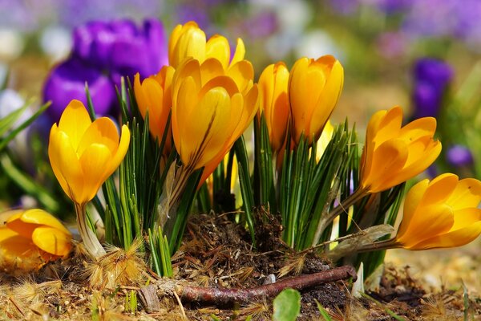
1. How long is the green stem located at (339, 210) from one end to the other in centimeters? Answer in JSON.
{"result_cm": 3.8}
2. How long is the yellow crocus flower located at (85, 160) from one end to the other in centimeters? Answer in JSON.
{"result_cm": 7.0}
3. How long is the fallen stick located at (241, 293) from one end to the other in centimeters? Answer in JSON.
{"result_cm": 10.4}
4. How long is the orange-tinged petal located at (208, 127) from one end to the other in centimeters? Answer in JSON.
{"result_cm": 3.8}
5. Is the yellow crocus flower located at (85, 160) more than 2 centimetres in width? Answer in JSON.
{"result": true}
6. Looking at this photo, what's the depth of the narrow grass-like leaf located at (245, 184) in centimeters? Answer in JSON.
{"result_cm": 51.8}
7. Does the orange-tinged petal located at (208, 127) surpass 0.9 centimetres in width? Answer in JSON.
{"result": true}
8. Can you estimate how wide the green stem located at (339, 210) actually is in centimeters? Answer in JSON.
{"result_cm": 0.4}
